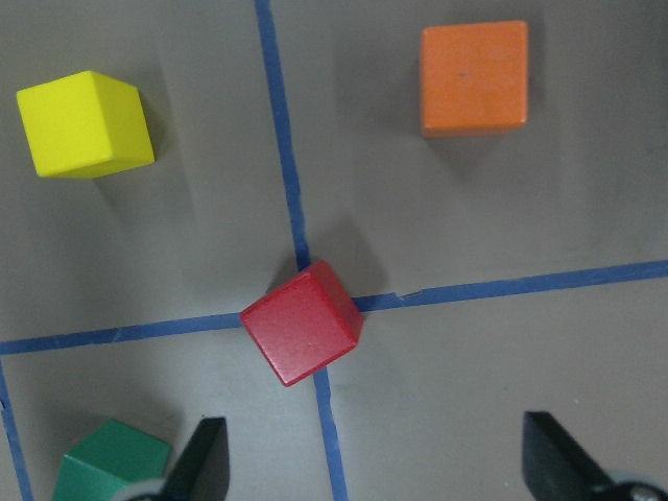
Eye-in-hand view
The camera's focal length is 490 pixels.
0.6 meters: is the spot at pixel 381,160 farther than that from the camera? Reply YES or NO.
NO.
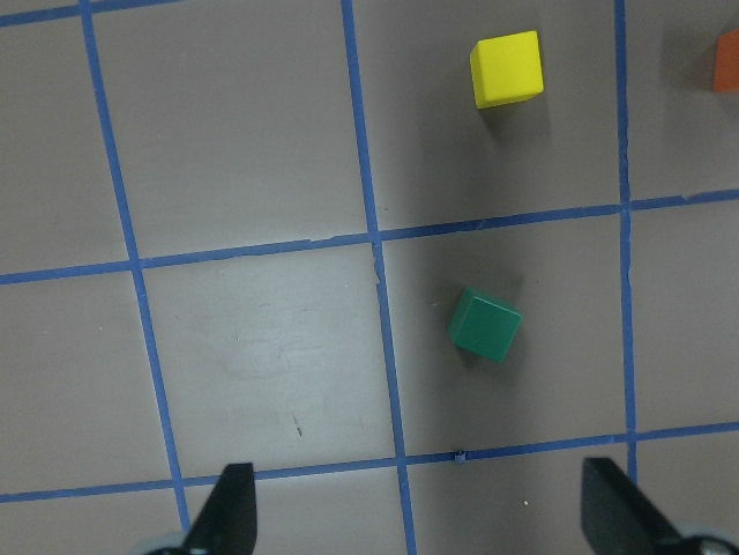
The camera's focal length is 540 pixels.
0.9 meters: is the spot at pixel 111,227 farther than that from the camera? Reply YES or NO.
NO.
